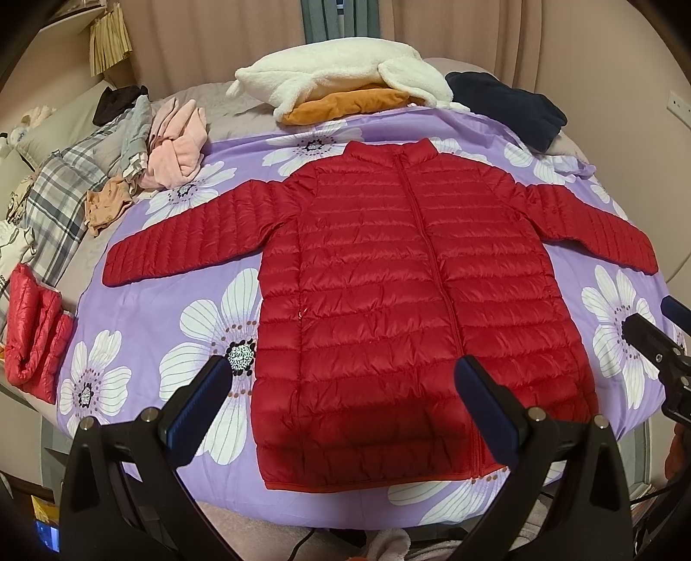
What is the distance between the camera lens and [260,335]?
0.928 ft

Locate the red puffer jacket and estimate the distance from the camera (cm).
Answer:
(410, 311), 26.5 cm

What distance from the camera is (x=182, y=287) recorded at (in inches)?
13.89

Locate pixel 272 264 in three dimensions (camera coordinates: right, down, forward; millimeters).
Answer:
(-95, -24, 331)

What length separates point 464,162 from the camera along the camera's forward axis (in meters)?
0.44

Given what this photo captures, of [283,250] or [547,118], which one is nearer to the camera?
[283,250]

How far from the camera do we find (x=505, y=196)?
1.276 feet

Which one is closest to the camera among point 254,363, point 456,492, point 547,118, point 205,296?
point 456,492

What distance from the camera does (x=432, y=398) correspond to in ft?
0.68

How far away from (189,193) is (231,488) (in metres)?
0.57

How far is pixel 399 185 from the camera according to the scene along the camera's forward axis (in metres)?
0.41

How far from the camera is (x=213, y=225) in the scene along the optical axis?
1.302 ft

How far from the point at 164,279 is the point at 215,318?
14.9cm

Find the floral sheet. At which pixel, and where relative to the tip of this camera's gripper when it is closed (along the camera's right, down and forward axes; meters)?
(207,328), offset (-0.179, 0.024, 0.176)

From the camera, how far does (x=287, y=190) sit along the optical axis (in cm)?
41.0

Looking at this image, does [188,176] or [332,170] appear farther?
[188,176]

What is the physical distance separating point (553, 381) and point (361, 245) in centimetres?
28.3

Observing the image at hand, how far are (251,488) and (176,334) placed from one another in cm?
22.3

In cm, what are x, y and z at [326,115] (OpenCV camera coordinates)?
(-4.6, -38.0, 51.7)
